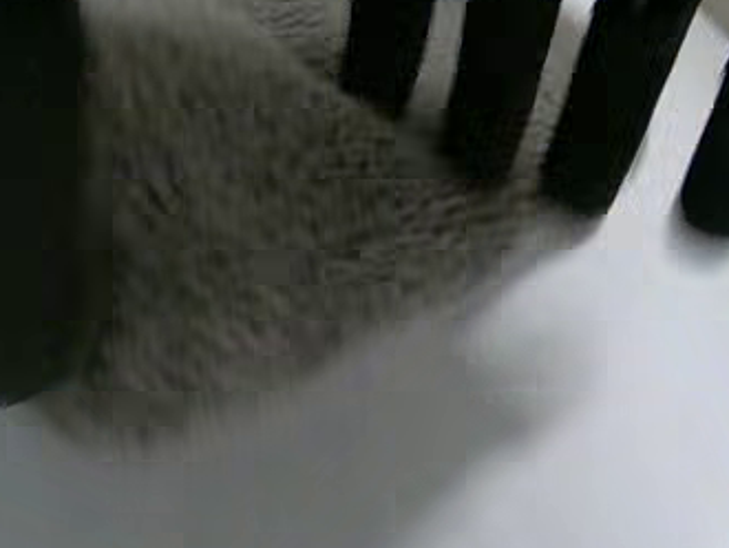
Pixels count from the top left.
Estimate the distance from the camera to the point at x=712, y=538.
21.4 cm.
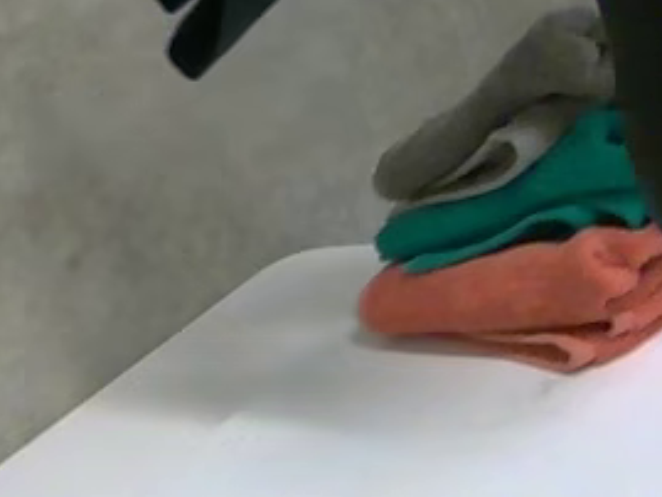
Estimate the distance from the camera to the point at x=355, y=11.
111.7 cm.
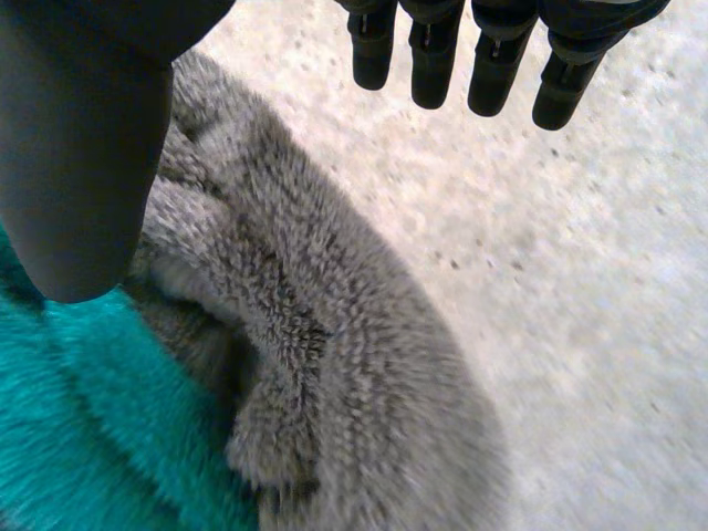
Estimate the distance from the camera to the point at x=667, y=264.
50.0 cm.
